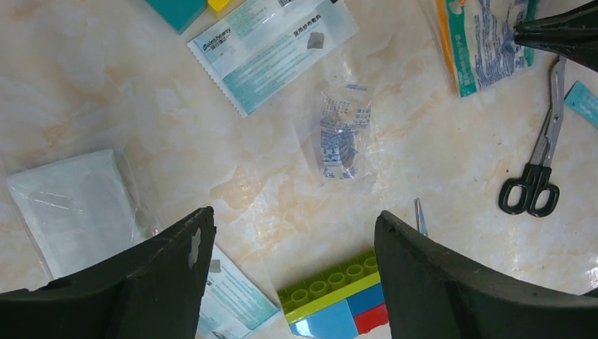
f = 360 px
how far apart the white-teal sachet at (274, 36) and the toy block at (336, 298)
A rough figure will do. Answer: Going straight from the white-teal sachet at (274, 36) to the toy block at (336, 298) covers 193 mm.
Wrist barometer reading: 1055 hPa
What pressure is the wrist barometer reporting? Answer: The wrist barometer is reporting 1055 hPa.
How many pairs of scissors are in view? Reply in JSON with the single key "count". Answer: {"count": 1}
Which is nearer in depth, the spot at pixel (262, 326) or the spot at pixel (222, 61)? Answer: Of the spot at pixel (262, 326) and the spot at pixel (222, 61), the shallower in depth is the spot at pixel (222, 61).
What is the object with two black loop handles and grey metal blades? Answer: It is a pair of scissors.
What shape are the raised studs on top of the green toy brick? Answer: Round, like short cylinders
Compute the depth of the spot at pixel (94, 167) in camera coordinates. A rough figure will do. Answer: Relative to the camera, the spot at pixel (94, 167) sits at a depth of 226 mm.
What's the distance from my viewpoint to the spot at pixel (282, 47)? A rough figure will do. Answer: The spot at pixel (282, 47) is at a depth of 244 mm.
